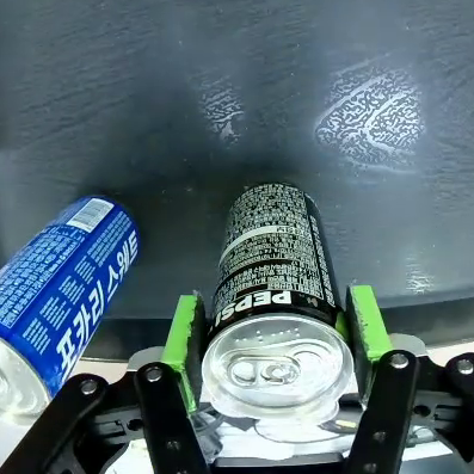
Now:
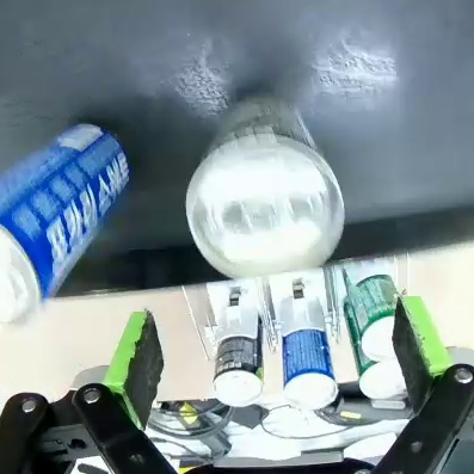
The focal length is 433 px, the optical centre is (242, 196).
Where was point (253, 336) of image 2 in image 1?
hidden
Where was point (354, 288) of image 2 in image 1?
hidden
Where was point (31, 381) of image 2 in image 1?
hidden
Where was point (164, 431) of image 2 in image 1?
hidden
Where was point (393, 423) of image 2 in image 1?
hidden
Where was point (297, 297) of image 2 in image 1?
hidden
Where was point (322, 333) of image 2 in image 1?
hidden
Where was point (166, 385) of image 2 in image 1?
hidden
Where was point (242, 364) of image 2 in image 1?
hidden
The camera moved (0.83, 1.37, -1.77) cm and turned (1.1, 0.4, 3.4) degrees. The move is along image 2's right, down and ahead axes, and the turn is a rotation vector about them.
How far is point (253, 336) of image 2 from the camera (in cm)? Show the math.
In image 1: hidden, so can't triangulate
Depth by eye ≈ 44.8 cm
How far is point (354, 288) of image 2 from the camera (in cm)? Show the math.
In image 1: hidden, so can't triangulate
Depth by eye ≈ 41.9 cm
